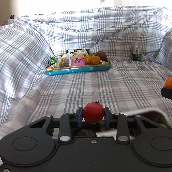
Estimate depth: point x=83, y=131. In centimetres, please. approximately 20.4cm
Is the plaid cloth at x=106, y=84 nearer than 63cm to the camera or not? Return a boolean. true
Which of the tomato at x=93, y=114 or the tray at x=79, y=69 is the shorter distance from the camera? the tomato
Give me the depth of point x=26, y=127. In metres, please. approximately 0.067m
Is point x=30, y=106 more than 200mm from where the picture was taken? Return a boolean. true
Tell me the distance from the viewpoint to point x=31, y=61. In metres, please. approximately 0.419m
